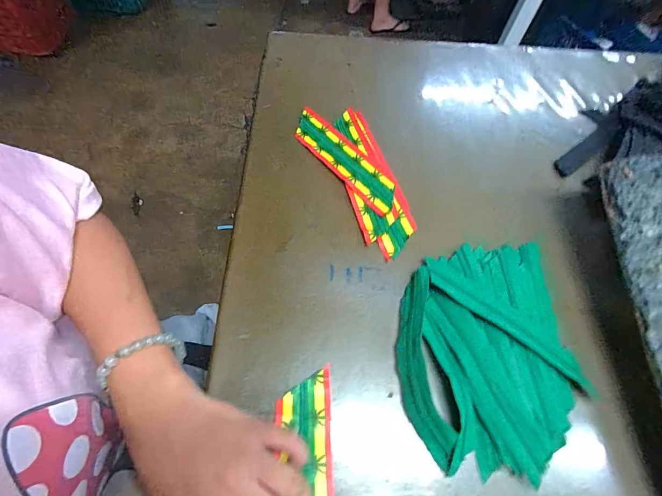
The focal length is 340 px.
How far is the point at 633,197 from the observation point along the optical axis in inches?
12.88

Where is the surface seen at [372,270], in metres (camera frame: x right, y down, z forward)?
(0.043, 0.023, 0.356)

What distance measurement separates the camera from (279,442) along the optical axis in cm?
23.3

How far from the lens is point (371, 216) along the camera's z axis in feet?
1.248

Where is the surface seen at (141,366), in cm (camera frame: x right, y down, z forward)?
(-13.4, 8.4, 24.3)

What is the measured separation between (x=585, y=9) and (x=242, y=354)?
159.8 cm

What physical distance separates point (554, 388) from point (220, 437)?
27.5 centimetres

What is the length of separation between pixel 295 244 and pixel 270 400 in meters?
0.151

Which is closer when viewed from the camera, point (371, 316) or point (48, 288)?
point (48, 288)

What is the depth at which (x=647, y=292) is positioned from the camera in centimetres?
29.6

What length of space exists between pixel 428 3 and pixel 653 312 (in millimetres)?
2436

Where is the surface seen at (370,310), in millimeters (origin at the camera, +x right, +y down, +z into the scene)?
(38, 61, 334)

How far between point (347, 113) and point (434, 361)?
31.4 centimetres

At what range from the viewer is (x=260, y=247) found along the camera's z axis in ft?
1.168

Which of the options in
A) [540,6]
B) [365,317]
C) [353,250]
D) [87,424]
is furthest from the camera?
[540,6]

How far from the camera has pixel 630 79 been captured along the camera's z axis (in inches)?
22.21

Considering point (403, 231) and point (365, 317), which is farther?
point (403, 231)

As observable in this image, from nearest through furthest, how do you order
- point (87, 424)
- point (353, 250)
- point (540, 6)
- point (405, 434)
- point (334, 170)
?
point (87, 424) < point (405, 434) < point (353, 250) < point (334, 170) < point (540, 6)

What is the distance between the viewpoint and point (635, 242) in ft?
1.023

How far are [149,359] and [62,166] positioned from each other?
7.43 inches

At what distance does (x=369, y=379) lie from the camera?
0.996 ft

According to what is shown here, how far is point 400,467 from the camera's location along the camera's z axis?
0.901 ft

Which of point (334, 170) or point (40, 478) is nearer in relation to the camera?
point (40, 478)
